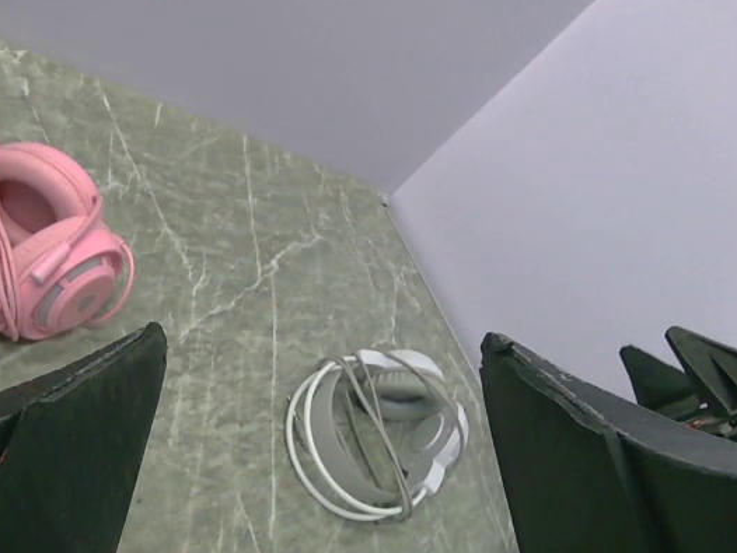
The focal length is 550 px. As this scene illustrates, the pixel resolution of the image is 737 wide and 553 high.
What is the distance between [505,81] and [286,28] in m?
0.459

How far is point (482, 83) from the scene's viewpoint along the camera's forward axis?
1011mm

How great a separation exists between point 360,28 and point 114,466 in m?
0.805

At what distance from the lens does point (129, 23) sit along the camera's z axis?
2.176 feet

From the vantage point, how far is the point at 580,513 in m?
0.088

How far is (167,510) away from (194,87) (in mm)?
585

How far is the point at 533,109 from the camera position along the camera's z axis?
39.32 inches

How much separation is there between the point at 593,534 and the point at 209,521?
1.401ft

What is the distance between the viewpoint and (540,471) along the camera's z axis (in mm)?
105

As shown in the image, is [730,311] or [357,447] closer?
[357,447]

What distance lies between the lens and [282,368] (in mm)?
613

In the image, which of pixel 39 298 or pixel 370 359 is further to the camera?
pixel 370 359

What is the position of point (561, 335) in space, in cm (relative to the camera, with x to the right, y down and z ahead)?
(31.6, 9.7, 91.6)

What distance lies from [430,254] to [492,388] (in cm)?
96.8

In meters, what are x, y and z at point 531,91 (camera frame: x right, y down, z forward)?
(0.295, -0.335, 1.005)

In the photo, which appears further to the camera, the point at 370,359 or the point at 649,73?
the point at 649,73

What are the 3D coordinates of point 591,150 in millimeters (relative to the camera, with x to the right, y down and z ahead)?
(369, -209, 921)

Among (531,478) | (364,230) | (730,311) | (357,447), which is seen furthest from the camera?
(364,230)

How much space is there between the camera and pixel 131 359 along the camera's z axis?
12.2 cm

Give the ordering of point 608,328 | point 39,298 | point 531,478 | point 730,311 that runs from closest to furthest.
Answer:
point 531,478 → point 39,298 → point 730,311 → point 608,328

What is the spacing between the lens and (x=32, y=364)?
1.366 feet

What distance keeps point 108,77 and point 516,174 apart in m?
0.683

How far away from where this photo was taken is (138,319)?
20.23 inches
